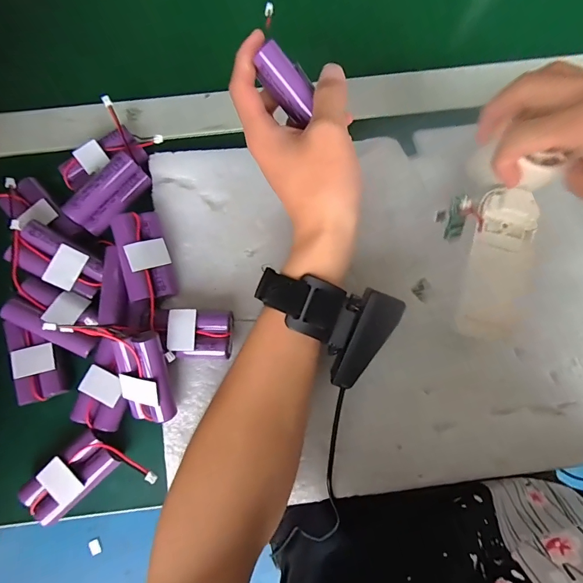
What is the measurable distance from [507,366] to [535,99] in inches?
7.32

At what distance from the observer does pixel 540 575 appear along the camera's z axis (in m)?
0.206

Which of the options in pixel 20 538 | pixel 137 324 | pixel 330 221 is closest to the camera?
pixel 330 221

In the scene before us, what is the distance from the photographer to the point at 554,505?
0.300 meters

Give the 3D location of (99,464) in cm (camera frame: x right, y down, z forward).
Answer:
(-14.3, 12.9, 28.3)

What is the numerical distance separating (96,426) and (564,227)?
391 mm

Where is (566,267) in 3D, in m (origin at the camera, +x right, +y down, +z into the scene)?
(0.219, -0.019, 0.301)

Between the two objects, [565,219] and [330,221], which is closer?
[330,221]

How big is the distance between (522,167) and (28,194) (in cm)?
37.3

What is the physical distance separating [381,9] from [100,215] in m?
0.862

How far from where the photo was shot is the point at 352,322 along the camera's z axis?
0.833 feet

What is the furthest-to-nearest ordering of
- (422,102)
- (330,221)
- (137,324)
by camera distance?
(422,102) → (137,324) → (330,221)

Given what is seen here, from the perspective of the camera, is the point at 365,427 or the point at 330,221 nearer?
the point at 330,221

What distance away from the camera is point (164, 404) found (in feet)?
0.885

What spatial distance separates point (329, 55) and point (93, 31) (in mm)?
504

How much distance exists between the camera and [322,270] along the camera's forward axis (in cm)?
23.2

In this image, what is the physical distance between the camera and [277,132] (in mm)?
233

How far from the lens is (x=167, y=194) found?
1.019 ft

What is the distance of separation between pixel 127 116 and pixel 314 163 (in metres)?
0.210

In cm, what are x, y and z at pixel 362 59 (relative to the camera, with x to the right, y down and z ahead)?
(17.3, -56.4, 92.2)

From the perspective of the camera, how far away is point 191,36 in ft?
2.682

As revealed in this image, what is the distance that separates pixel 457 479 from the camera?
27.4 centimetres

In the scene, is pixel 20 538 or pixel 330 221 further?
pixel 20 538
